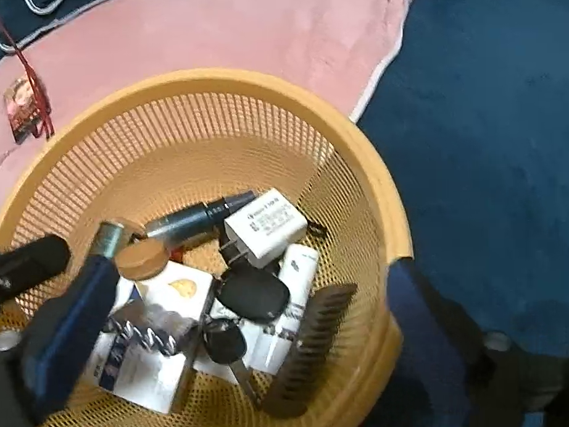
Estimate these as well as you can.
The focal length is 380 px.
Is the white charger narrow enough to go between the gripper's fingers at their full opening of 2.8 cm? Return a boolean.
false
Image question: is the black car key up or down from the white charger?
down
